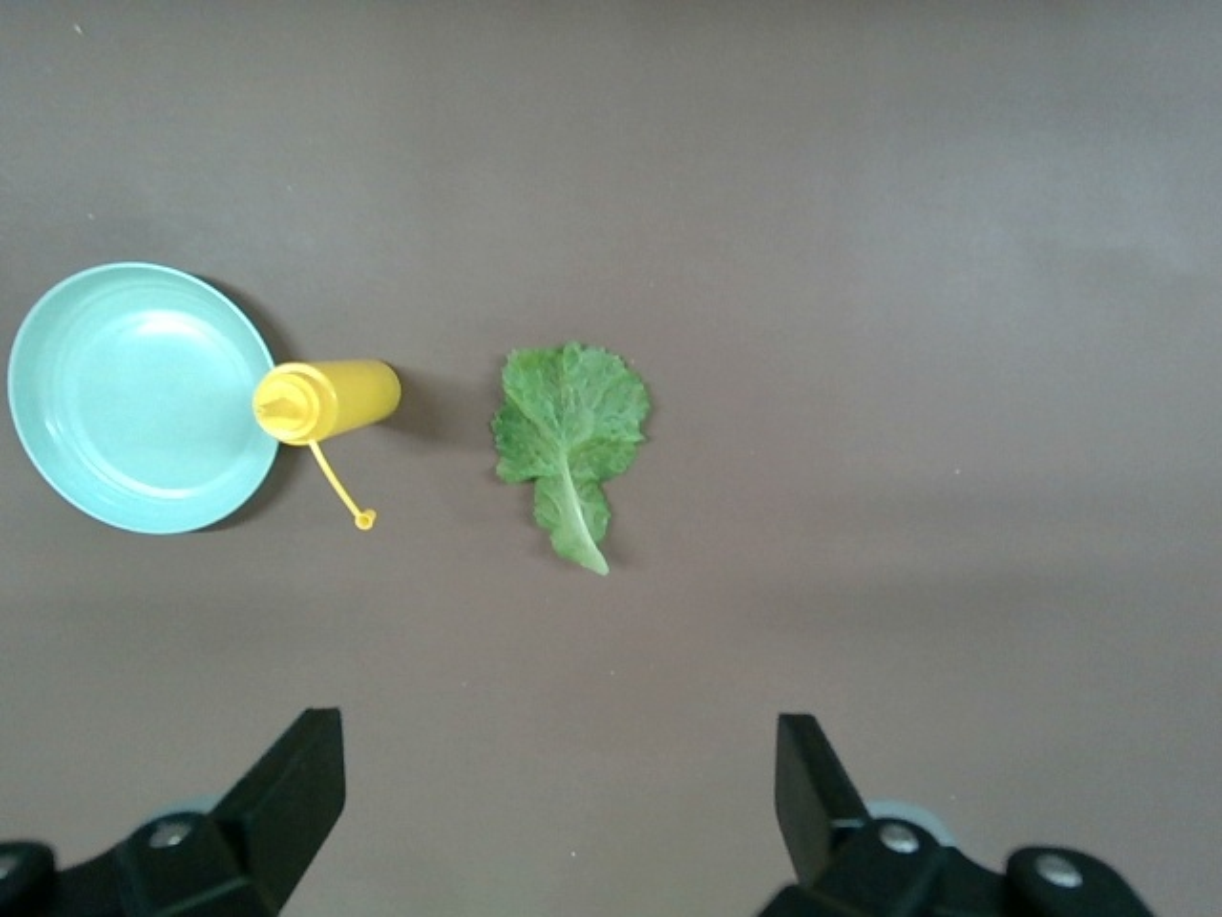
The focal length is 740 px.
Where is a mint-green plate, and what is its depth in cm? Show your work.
Pixel: (138, 367)
Edge pixels: (142, 264), (142, 532)
Span in pixels = 532 - 264 = 268 px
Actual span ≈ 19.9 cm
Depth = focal length × actual span / span in pixels = 740 × 19.9 / 268 = 54.9 cm
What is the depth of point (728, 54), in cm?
51.9
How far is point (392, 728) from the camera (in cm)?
60.9
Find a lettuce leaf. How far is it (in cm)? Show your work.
Pixel: (566, 425)
Edge pixels: (540, 525), (589, 347)
Span in pixels = √((589 - 540)² + (525 - 347)²) = 185 px
Actual span ≈ 14.0 cm
Depth = focal length × actual span / span in pixels = 740 × 14.0 / 185 = 56.0 cm
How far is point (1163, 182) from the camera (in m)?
0.534
